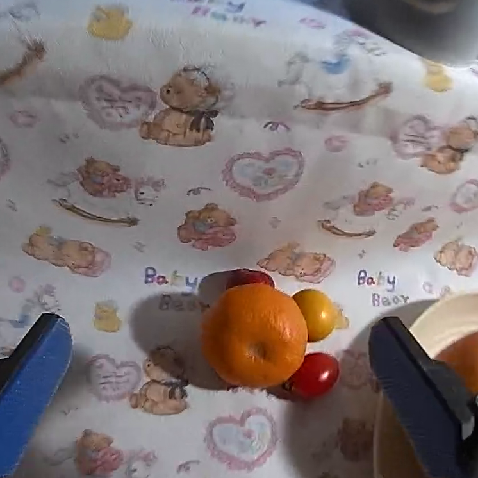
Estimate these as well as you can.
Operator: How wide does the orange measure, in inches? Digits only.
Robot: 1.9
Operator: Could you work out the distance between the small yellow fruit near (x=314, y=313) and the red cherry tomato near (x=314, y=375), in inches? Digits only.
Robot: 1.3
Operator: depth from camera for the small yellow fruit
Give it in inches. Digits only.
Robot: 7.7
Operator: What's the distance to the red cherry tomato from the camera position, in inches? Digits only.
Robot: 7.1
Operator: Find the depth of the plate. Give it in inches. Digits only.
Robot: 8.4
